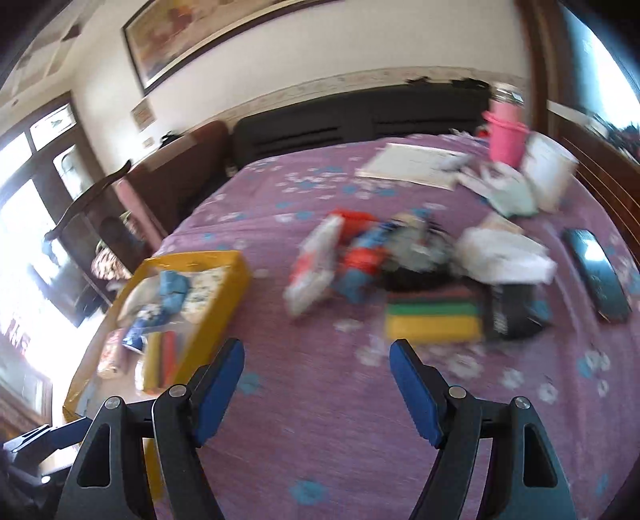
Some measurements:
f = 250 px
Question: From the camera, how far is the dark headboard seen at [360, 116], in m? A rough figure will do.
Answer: Somewhere near 1.22 metres.

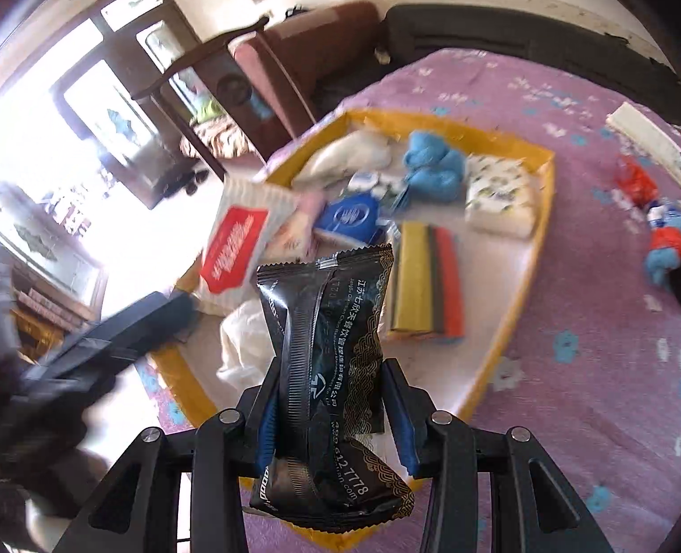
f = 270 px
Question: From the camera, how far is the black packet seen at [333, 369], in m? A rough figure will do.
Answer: Somewhere near 0.10 metres.

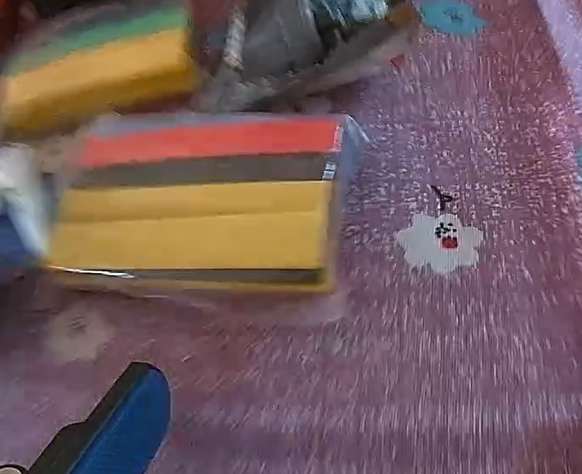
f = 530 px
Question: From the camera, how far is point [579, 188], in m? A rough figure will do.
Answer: Somewhere near 0.13 metres.

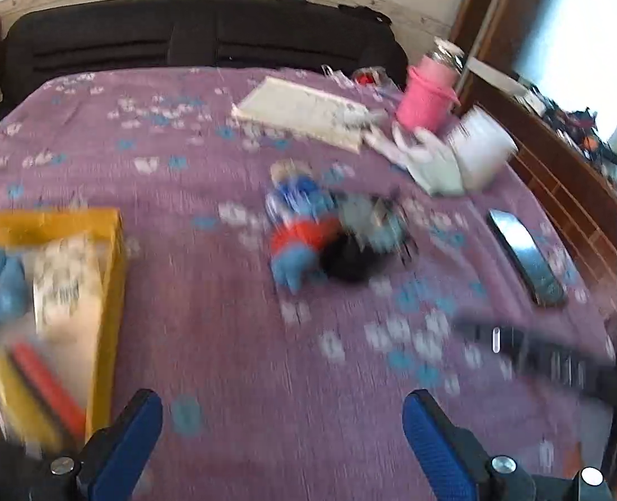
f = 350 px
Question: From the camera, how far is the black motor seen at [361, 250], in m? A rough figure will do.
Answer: Somewhere near 0.27 metres.

